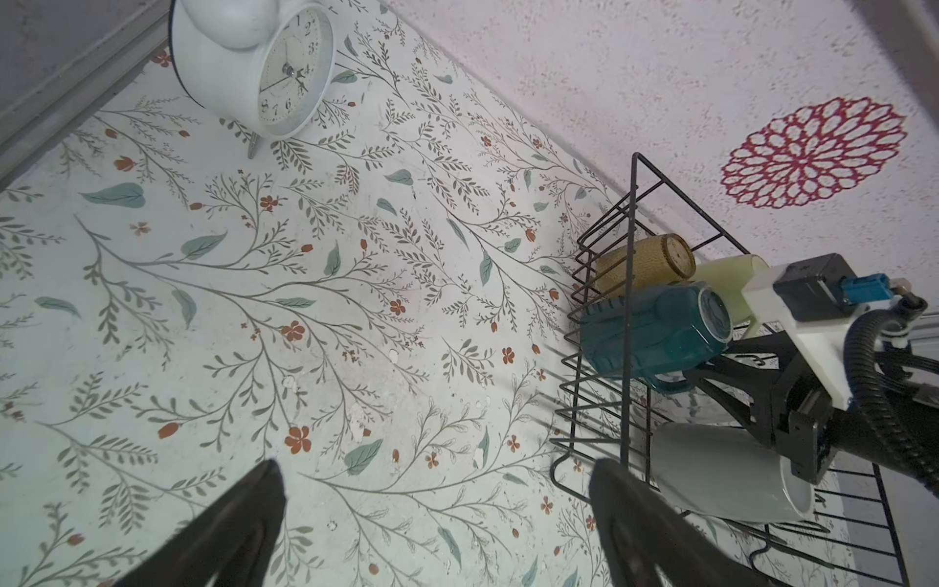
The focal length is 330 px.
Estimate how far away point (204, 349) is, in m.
0.229
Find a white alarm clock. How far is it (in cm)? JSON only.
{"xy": [252, 52], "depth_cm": 20.1}
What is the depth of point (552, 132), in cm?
49.4
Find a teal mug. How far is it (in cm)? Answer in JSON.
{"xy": [680, 319], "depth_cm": 27.3}
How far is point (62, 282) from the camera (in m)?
0.207
